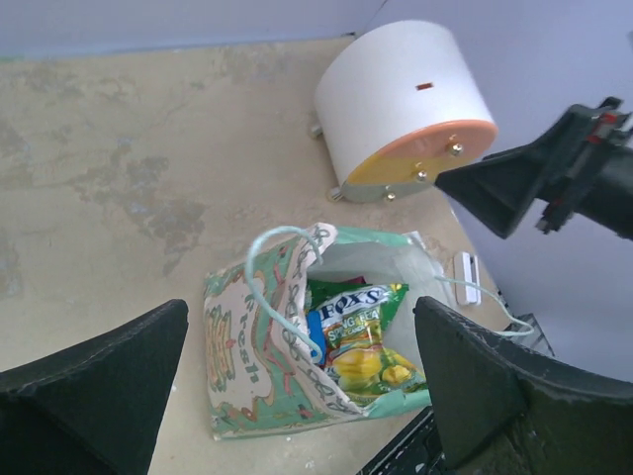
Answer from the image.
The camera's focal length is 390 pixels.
the bag near x=267, y=386 z distance from camera: 32.8 centimeters
TCP approach distance the packet near x=368, y=370: 8.5 centimeters
sideways alignment to the packet near x=368, y=370: 5.7 centimeters right
